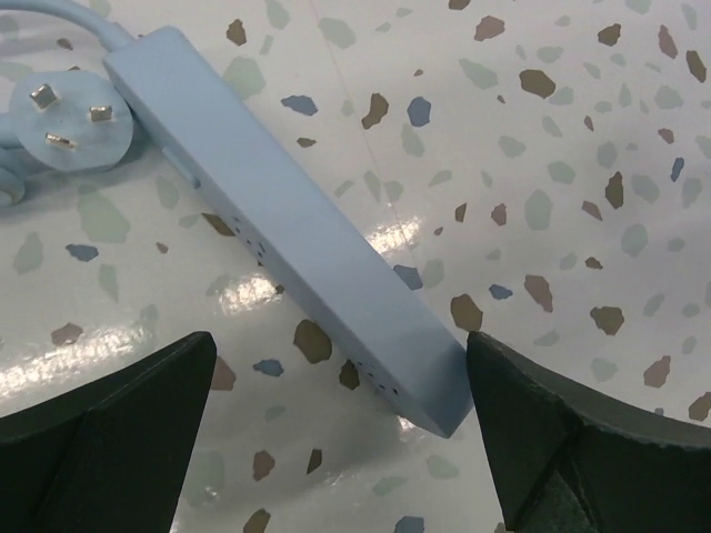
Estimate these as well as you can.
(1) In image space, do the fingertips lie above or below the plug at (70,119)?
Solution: below
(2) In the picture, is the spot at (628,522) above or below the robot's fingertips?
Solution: below
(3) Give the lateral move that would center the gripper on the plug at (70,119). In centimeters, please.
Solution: left by 9.6
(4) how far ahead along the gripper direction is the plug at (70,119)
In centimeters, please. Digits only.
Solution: 6.2
